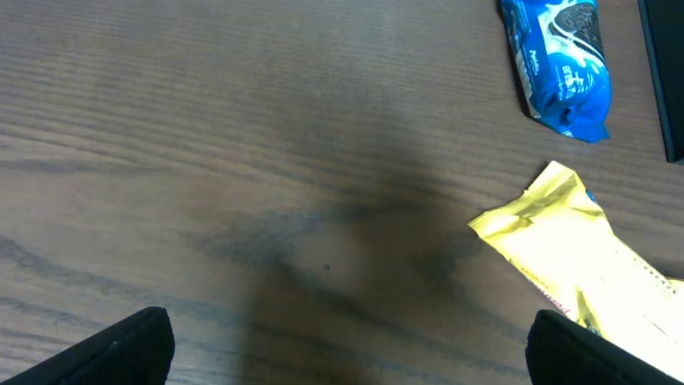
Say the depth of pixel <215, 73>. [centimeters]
24.7 centimeters
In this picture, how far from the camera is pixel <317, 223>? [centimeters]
21.0 centimeters
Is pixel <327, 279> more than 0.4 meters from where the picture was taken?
No
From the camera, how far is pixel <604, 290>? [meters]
0.171 meters
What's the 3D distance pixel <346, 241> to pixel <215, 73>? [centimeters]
13.8 centimeters
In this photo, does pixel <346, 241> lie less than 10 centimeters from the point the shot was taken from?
No
